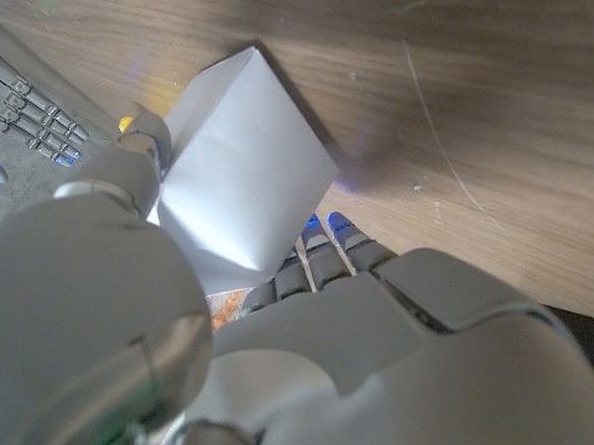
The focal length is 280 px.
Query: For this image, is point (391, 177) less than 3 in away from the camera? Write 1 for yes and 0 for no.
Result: 0
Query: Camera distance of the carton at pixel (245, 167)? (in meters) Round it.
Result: 0.12 m
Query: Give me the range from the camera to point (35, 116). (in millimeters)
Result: 414 mm
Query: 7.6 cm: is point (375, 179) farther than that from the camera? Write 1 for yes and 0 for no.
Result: 1
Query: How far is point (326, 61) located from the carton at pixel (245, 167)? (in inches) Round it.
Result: 2 in
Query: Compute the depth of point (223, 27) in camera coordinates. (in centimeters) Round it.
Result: 13 cm
